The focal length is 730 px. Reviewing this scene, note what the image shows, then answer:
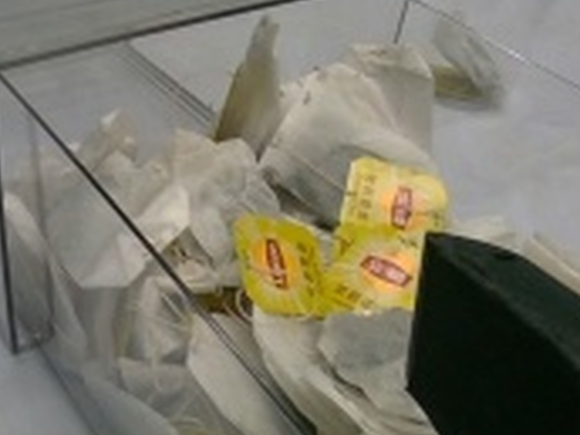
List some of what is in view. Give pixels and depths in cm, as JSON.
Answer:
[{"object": "tea bags", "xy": [305, 254], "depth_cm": 21.5}]

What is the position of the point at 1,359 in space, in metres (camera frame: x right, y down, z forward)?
(-0.098, 0.049, 0.237)

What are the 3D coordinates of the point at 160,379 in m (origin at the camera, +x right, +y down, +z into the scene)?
(-0.033, 0.042, 0.185)

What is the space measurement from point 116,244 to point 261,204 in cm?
6.8

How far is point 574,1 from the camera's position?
0.574m

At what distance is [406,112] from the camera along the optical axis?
0.268 m

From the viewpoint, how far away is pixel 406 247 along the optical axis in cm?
22.4

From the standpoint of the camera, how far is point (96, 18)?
0.701 ft

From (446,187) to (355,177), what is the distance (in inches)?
1.61

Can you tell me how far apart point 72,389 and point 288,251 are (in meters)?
0.081

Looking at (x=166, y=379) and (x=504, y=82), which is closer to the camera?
(x=166, y=379)

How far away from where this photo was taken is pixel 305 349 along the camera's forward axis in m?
0.192

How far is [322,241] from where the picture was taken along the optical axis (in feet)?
0.776

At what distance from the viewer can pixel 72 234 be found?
183mm

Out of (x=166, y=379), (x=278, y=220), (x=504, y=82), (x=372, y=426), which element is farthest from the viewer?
(x=504, y=82)

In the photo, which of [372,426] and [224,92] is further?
[224,92]

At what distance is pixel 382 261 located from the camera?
0.726 ft

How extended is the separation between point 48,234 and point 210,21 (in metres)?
0.077
